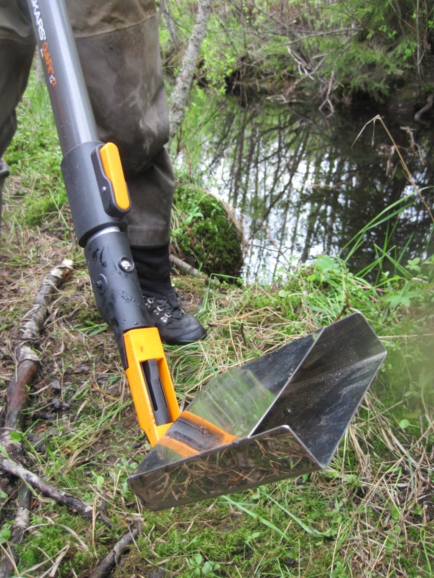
From the camera, how far is the yellow plastic connector located at (136, 381)? Round it. Write numbers in words. -> fifty-eight centimetres
At what distance from the camera does the stainless steel soil sampler blade appear? Round it. Write numbers in words. -> fifty-eight centimetres
What's the camera's distance to the yellow release button? Round it. Write numbers in words. -> sixty-two centimetres
What depth would a depth sensor at the camera report for pixel (115, 91)? Round it. Write numbers in words. -> seventy-two centimetres
camera to pixel (73, 472) distance pls
Round it. Write numbers in words. -> sixty-seven centimetres
how far is it the yellow plastic connector located at (136, 381) to the yellow release button located at (115, 174)
Round it. Write numbers in words. -> nineteen centimetres
